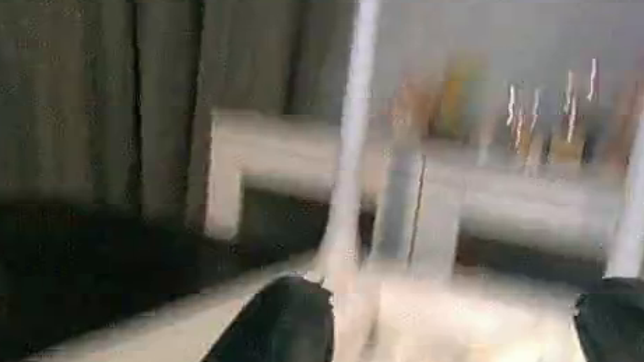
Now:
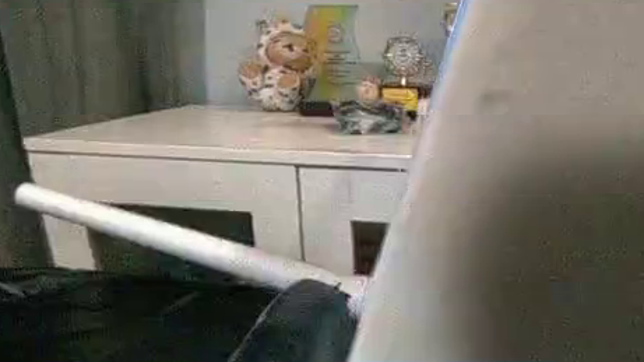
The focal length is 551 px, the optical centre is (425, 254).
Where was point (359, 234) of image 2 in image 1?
[464, 229]
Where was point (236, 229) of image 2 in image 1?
[362, 214]
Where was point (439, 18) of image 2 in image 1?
[554, 87]
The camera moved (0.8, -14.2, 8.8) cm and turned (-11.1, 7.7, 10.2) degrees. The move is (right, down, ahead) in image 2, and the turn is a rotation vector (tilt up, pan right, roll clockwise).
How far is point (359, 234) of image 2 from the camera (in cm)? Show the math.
In image 1: (464, 229)
Lens distortion: small
Without the rotation = (464, 229) rotated by (11.1, -7.7, -10.2) degrees = (375, 120)
Parallax in y = 120 - 234 = -114 px
Pixels from centre = 120 - 254 = -134 px
Depth = (focal length · move down - pixels from centre · move ahead) / parallax = (551 · (-14.2) - (-134) · 8.8) / (-114) = (-7824.2 - (-1179.2)) / (-114) = -6645 / (-114) = 58.3 cm
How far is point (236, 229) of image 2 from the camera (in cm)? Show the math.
In image 1: (362, 214)
Lens distortion: small
Without the rotation = (362, 214) rotated by (11.1, -7.7, -10.2) degrees = (266, 121)
Parallax in y = 121 - 229 = -108 px
Pixels from centre = 121 - 254 = -133 px
Depth = (focal length · move down - pixels from centre · move ahead) / parallax = (551 · (-14.2) - (-133) · 8.8) / (-108) = (-7824.2 - (-1170.4)) / (-108) = -6653.8 / (-108) = 61.6 cm
